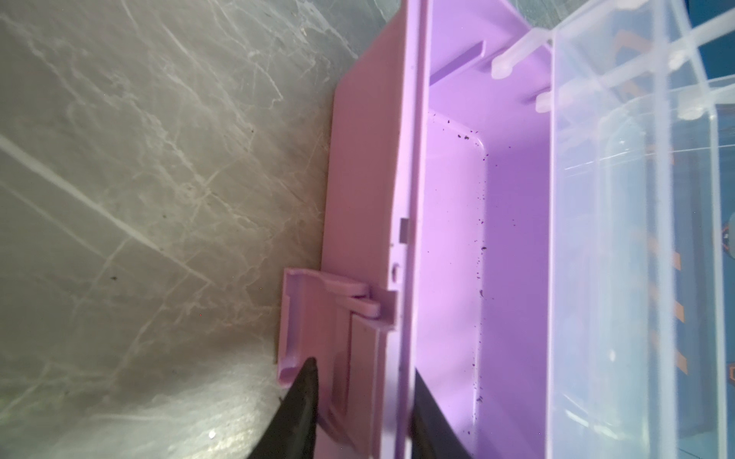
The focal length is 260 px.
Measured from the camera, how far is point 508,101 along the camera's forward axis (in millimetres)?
154

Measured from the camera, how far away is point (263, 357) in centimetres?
11.9

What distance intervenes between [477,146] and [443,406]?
0.180 metres

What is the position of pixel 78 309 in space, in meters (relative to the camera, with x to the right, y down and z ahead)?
(-0.096, 0.027, 0.088)

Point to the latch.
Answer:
(317, 317)

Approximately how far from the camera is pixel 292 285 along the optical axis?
12.4 centimetres

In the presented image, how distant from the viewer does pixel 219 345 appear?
110 mm

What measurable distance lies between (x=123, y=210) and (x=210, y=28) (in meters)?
0.080

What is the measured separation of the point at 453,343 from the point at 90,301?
0.633ft

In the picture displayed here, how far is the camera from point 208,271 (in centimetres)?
10.9

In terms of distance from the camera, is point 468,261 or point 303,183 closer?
point 303,183

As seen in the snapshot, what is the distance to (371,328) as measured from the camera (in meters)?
0.070

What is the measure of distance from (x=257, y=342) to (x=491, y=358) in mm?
168

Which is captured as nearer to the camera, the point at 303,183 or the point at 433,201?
the point at 303,183

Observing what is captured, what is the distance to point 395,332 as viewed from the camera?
0.068 metres

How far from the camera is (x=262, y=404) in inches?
4.66

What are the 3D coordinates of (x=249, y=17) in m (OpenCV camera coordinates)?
(-0.051, -0.090, 0.120)
